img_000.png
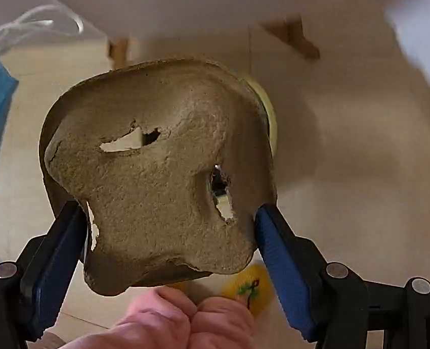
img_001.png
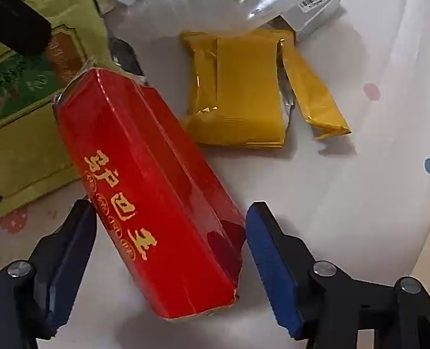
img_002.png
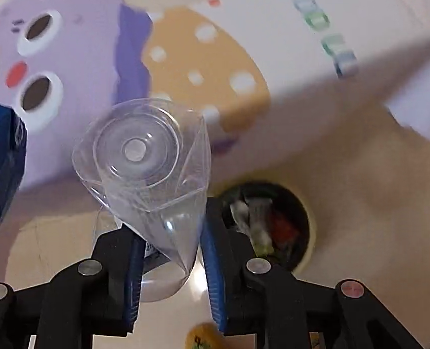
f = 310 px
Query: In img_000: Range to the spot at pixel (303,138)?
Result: 68.5 centimetres
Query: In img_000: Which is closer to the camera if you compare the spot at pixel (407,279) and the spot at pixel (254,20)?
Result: The spot at pixel (254,20)
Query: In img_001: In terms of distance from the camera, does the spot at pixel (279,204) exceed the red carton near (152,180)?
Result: Yes
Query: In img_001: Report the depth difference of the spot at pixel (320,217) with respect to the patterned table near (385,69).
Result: -2.9 centimetres
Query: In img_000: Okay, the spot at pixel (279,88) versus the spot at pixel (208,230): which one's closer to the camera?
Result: The spot at pixel (208,230)
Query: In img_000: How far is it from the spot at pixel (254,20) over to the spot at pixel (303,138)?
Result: 49.1 centimetres
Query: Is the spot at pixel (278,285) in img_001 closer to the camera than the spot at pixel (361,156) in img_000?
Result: Yes
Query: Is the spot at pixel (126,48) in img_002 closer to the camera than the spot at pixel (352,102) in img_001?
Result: No
